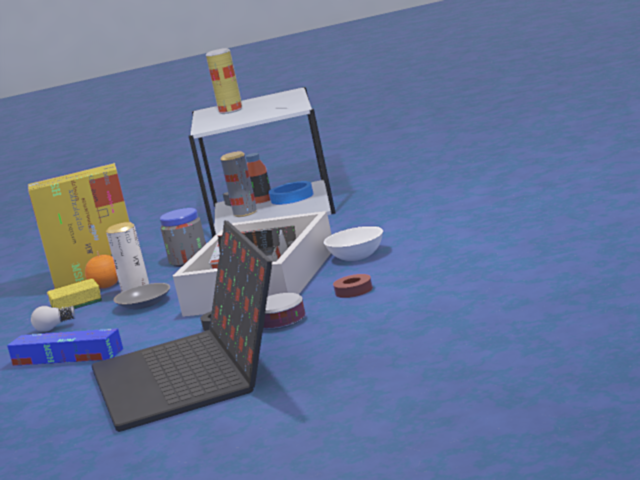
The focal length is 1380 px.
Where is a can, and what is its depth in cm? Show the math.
Pixel: (224, 81)
Endpoints: (217, 50), (231, 112)
Size in pixels = √((231 − 217)² + (112 − 50)²) = 64 px
True size ≈ 13.4 cm
Distance from the camera = focal length × true size / size in pixels = 1380 × 13.4 / 64 = 288.9 cm
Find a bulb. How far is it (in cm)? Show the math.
Pixel: (51, 317)
Endpoints: (31, 319), (75, 319)
Size in pixels = 75 − 31 = 44 px
True size ≈ 7.7 cm
Distance from the camera = focal length × true size / size in pixels = 1380 × 7.7 / 44 = 241.5 cm
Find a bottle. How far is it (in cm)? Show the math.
Pixel: (258, 178)
Endpoints: (253, 153), (264, 202)
Size in pixels = √((264 − 253)² + (202 − 153)²) = 50 px
True size ≈ 11.1 cm
Distance from the camera = focal length × true size / size in pixels = 1380 × 11.1 / 50 = 306.4 cm
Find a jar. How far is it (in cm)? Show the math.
Pixel: (182, 235)
Endpoints: (164, 242), (202, 232)
Size in pixels = √((202 − 164)² + (242 − 232)²) = 39 px
True size ≈ 7.6 cm
Distance from the camera = focal length × true size / size in pixels = 1380 × 7.6 / 39 = 268.9 cm
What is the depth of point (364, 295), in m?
2.311
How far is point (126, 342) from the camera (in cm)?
233.1
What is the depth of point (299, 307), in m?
2.242
